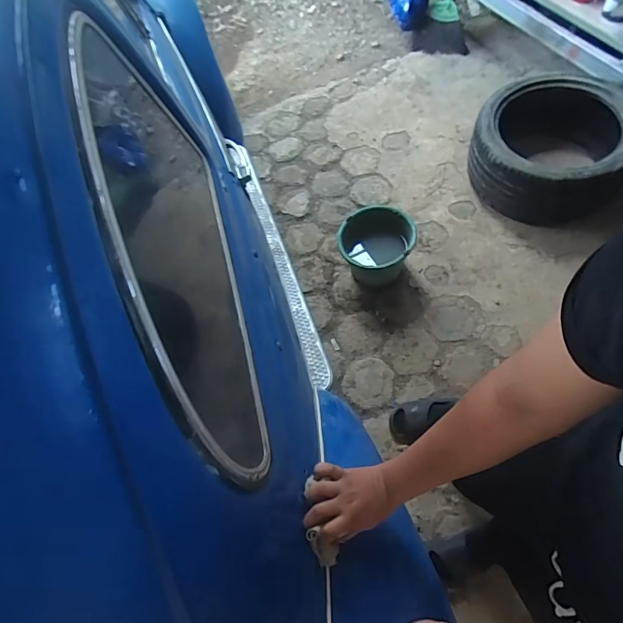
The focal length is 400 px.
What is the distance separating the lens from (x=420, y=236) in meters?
1.694

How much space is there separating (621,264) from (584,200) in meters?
1.824

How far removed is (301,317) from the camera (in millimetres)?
1383

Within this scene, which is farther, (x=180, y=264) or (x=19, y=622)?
(x=180, y=264)

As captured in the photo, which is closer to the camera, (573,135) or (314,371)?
(314,371)

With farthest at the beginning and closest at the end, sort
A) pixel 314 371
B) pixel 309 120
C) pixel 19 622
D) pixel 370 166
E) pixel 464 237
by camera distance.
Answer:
pixel 309 120, pixel 370 166, pixel 464 237, pixel 314 371, pixel 19 622

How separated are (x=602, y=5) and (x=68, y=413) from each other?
218.9 centimetres

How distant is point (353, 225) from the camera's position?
5.110 feet

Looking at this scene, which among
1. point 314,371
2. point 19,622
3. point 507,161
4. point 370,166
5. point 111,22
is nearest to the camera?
point 19,622

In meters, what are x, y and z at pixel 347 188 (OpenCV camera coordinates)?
(0.173, -0.582, 1.890)

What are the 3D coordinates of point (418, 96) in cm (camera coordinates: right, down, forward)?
(55.4, -110.4, 205.1)

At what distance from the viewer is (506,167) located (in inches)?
57.59

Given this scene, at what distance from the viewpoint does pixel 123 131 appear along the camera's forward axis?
2347mm

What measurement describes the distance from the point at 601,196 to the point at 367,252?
1153 mm

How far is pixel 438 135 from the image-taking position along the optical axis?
1.944 meters

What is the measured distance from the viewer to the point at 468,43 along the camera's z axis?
82.56 inches

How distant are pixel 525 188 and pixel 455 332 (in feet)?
2.402

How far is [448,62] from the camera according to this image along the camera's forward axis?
2.079m

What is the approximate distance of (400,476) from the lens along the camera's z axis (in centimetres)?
55.6

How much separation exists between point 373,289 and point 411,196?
50.5 centimetres

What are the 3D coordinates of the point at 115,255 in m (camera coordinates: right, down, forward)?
(-0.193, -0.055, 0.399)

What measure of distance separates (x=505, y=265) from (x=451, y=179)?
492mm

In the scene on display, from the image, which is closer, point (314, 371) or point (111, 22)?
point (111, 22)
